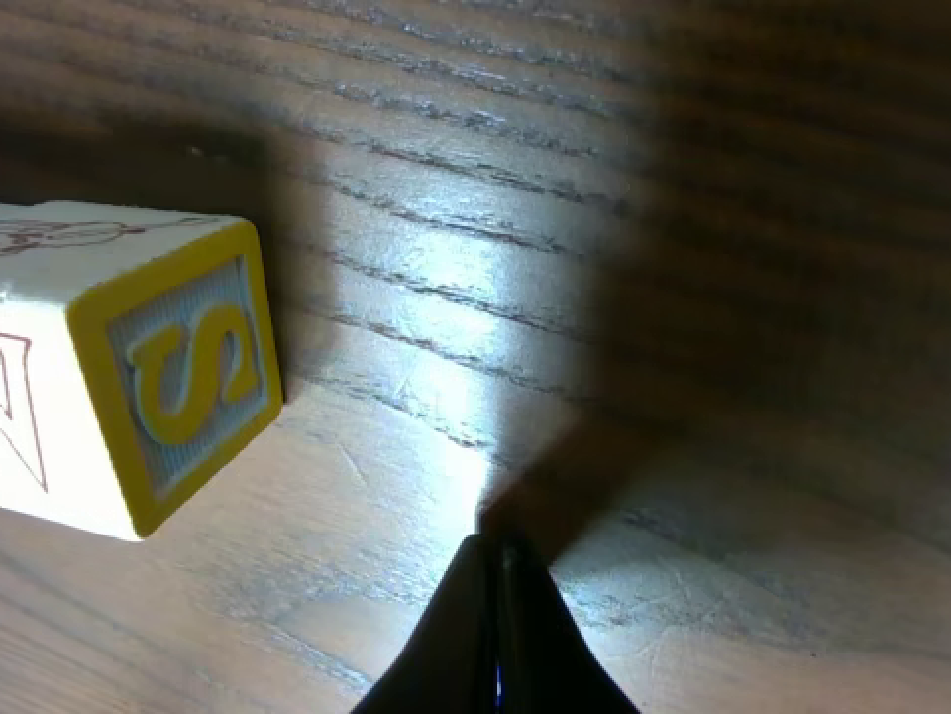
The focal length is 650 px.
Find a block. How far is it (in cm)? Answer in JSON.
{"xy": [72, 385], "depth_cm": 6.2}
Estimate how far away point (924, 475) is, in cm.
7.2
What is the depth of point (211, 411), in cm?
7.9
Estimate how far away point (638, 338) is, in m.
0.074
